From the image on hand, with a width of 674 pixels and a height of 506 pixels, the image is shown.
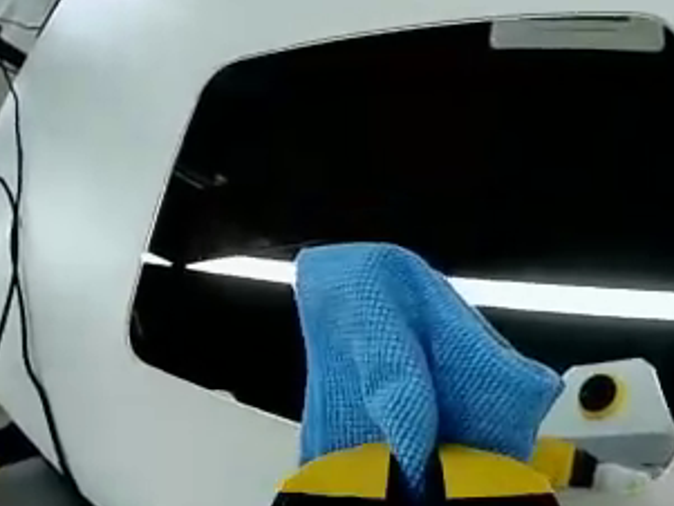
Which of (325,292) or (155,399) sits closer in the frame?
(325,292)

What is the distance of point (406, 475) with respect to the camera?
0.094m

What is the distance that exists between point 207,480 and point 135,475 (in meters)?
0.051

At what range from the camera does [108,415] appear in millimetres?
211

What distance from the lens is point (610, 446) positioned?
0.100 metres

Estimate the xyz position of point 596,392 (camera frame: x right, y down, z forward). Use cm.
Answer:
(6.7, 3.8, 10.6)

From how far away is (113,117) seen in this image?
0.984ft

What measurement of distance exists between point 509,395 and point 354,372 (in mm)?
37

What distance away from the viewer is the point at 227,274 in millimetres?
186

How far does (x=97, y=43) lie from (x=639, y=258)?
470 mm

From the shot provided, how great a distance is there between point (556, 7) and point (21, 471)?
0.382 m

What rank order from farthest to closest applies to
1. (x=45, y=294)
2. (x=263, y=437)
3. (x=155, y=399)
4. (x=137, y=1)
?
1. (x=137, y=1)
2. (x=45, y=294)
3. (x=155, y=399)
4. (x=263, y=437)

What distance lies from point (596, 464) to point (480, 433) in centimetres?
3.6

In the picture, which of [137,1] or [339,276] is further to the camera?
[137,1]

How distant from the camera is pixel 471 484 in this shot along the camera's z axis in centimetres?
8.4

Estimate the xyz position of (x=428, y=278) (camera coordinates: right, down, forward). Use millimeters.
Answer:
(23, 7, 118)

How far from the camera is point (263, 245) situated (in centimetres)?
18.1

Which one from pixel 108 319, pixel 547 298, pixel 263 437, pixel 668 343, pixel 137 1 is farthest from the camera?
pixel 137 1

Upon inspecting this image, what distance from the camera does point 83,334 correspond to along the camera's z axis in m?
0.241

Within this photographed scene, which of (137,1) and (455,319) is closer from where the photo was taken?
(455,319)

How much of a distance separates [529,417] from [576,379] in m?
0.021

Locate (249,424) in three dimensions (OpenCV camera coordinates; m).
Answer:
(-0.033, 0.063, 0.165)

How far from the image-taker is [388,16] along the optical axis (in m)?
0.191
